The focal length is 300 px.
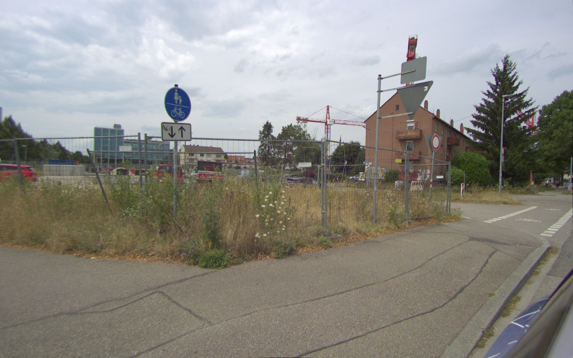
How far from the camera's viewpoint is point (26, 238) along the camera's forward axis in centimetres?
511

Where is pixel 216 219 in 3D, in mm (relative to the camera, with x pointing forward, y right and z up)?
(5499, -1236, -788)

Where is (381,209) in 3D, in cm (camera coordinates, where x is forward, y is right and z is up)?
(797, 266, -88)

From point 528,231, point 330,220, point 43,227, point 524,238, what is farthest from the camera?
point 528,231

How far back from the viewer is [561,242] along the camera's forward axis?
23.8 feet

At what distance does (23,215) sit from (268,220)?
4467mm

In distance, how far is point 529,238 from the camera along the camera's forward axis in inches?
284

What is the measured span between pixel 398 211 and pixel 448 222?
197 cm

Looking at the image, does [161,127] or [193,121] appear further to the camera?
[193,121]

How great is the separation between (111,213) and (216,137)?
107 inches

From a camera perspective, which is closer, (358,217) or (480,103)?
(358,217)

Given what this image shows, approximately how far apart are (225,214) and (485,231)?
22.2 feet

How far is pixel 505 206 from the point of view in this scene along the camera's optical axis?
17.0 m

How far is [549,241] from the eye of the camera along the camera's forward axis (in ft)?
23.3

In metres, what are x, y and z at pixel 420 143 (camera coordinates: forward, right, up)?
(40.12, 18.65, 4.19)

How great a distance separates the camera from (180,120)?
18.8ft

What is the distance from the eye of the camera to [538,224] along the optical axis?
399 inches

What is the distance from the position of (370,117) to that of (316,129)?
2400cm

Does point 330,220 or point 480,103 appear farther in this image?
point 480,103

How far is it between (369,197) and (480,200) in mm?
15441

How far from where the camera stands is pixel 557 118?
174ft

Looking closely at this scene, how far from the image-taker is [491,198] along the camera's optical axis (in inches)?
769

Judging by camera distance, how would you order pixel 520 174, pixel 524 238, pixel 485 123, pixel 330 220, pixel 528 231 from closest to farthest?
pixel 330 220 → pixel 524 238 → pixel 528 231 → pixel 520 174 → pixel 485 123
